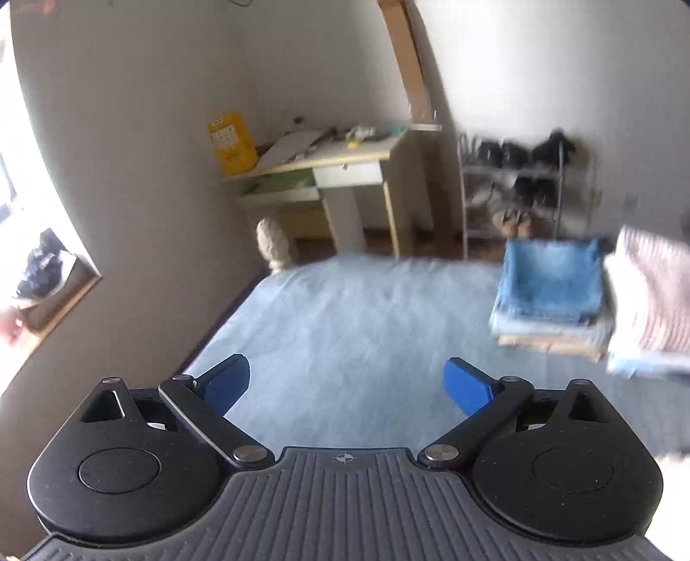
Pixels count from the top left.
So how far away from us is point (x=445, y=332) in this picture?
57.5 centimeters
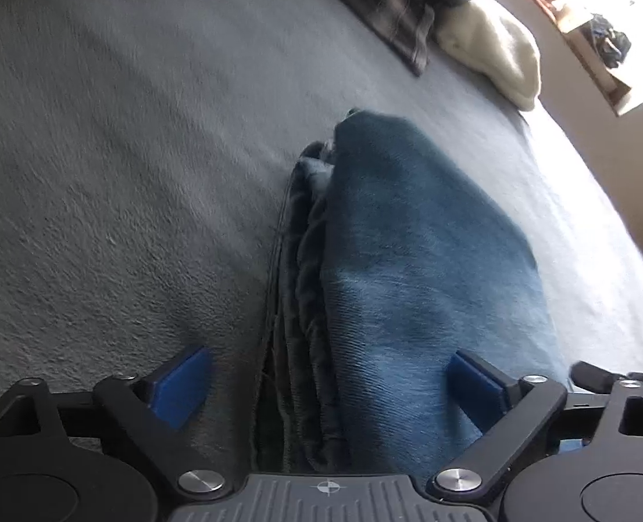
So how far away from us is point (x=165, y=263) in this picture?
15.4 centimeters
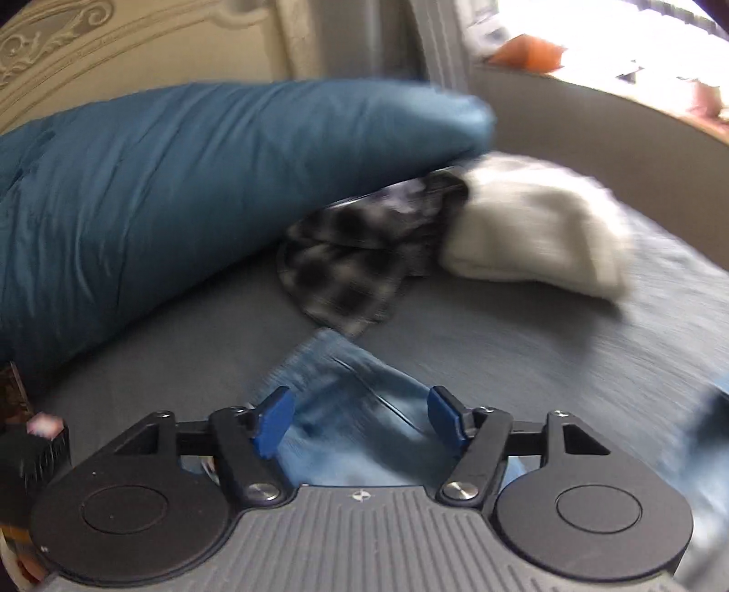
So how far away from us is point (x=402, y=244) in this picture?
39.3 centimeters
